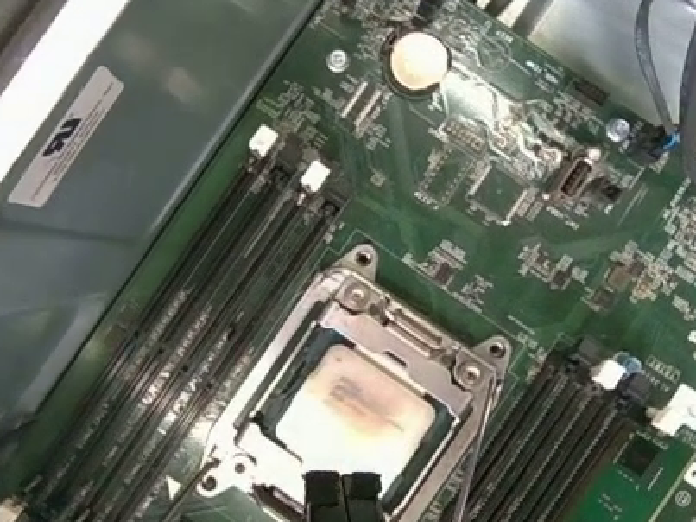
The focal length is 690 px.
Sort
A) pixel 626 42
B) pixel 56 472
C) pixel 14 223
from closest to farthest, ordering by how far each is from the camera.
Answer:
pixel 14 223 < pixel 56 472 < pixel 626 42

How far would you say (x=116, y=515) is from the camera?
232 millimetres

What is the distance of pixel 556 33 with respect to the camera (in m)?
0.26

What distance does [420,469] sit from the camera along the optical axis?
0.23m

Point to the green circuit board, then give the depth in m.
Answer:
[512, 189], 0.243 m

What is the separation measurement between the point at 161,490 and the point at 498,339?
127 millimetres

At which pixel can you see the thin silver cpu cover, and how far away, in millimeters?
(417, 336), 234 millimeters

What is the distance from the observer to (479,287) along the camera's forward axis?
0.24 metres

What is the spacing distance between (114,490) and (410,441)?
0.335ft

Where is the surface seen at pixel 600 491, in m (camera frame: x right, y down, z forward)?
(0.082, 0.075, 0.231)

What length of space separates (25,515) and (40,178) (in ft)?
0.47

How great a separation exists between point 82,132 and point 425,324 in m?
0.14

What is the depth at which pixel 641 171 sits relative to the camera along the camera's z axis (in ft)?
0.81

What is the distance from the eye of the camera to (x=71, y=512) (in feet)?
0.75

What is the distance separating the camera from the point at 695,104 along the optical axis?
20.6 cm

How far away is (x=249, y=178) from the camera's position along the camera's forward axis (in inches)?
9.17

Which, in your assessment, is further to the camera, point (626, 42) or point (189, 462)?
point (626, 42)

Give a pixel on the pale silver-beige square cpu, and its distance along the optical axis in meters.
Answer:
(348,413), 0.230 meters

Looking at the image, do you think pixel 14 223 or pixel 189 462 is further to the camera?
pixel 189 462

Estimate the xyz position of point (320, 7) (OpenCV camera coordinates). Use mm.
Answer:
(-10, -89, 239)
